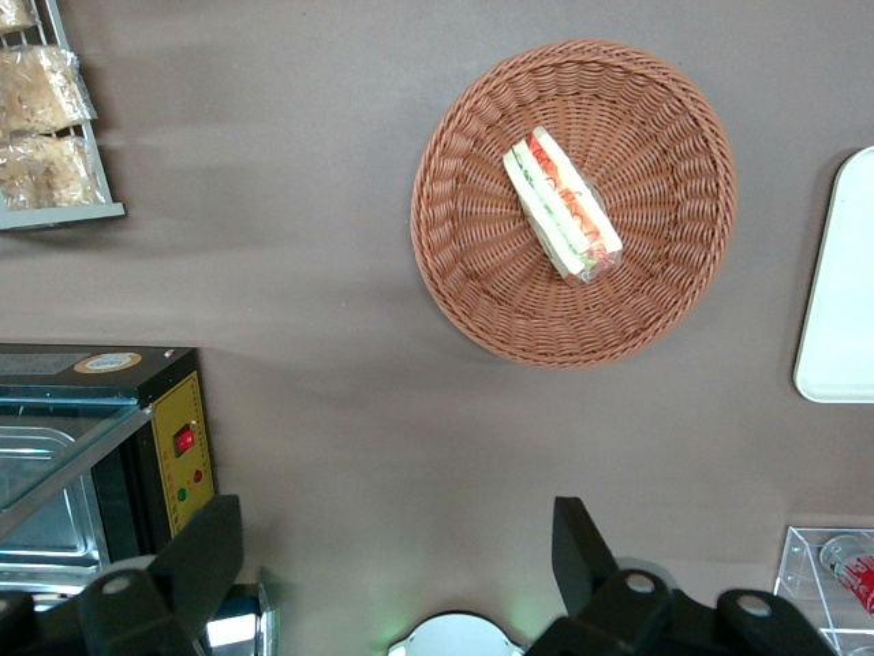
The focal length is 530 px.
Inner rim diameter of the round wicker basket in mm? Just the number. 275
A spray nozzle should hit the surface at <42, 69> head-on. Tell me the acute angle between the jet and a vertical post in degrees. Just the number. 13
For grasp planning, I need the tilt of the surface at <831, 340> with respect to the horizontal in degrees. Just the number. 0
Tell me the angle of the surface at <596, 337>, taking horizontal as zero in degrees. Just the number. 48
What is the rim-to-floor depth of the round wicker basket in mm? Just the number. 42
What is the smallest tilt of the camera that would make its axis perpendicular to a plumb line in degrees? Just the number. 73
